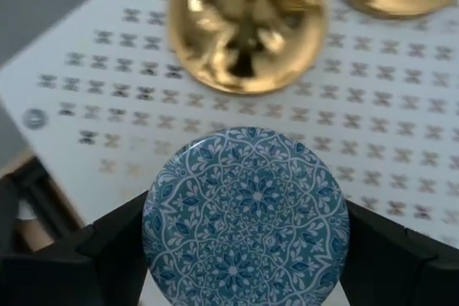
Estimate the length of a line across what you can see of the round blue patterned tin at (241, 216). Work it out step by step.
True size ≈ 6.2 cm
Endpoints: (144, 216), (348, 216)
Size in the image = 348 - 144 = 204 px
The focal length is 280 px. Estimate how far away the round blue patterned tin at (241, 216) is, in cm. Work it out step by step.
Depth = focal length * true size / size in the image = 280 * 6.2 / 204 = 8.5 cm
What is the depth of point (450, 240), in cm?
11.8
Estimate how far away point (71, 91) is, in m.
0.122
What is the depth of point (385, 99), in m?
0.121
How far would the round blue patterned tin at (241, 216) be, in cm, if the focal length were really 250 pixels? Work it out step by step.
Depth = focal length * true size / size in the image = 250 * 6.2 / 204 = 7.6 cm
